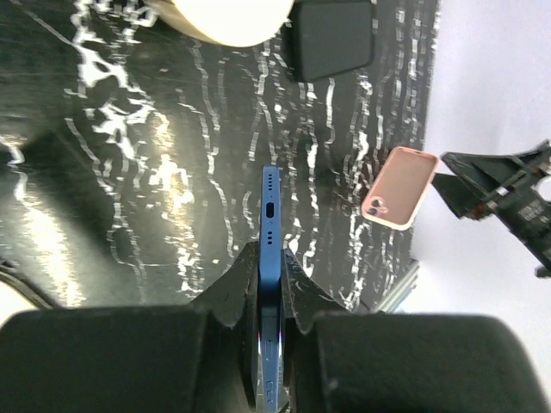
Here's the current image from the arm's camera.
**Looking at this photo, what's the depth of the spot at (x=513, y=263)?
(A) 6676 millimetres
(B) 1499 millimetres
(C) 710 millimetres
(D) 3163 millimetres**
C

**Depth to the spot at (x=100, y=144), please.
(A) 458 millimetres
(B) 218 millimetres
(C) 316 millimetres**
B

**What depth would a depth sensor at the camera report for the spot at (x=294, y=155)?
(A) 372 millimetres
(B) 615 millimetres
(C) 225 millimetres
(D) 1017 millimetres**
A

